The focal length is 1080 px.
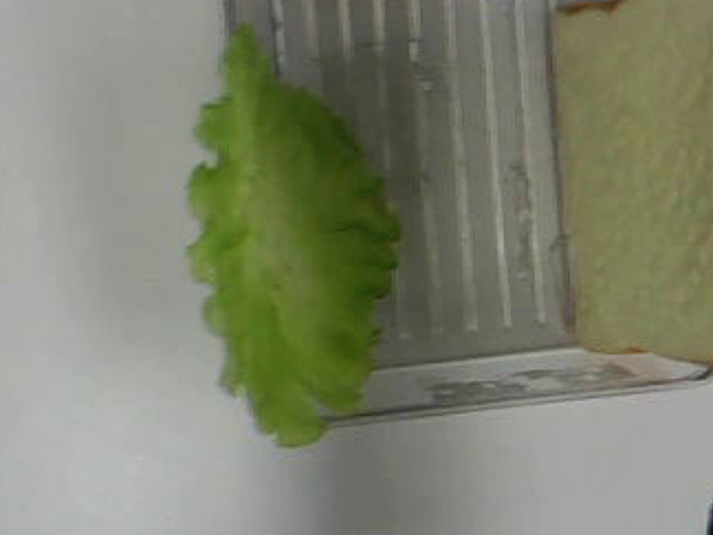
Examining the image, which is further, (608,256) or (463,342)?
(463,342)

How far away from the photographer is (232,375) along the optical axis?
269 mm

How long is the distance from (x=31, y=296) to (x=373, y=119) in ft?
0.41

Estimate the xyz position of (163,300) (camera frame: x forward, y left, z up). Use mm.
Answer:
(350, 63, -11)

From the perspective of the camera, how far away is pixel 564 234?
0.36m

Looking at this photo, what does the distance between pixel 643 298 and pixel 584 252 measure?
0.04 metres

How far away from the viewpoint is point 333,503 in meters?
0.36

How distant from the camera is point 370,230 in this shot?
0.35 meters

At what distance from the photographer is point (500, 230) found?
36.0 centimetres

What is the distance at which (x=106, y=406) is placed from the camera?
34.9 centimetres

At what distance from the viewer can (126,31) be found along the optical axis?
346mm

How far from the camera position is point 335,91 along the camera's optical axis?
35.3 cm

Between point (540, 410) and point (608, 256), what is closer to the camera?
point (608, 256)

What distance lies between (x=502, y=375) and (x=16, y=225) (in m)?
0.17

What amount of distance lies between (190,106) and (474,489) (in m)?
0.16

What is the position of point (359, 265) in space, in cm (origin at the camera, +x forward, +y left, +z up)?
(34.5, -0.1, 0.1)

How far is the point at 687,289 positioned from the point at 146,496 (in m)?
0.18

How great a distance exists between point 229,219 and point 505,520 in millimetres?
156

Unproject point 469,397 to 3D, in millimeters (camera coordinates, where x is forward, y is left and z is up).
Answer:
(360, -37, -43)

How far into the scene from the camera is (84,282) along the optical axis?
0.35 metres
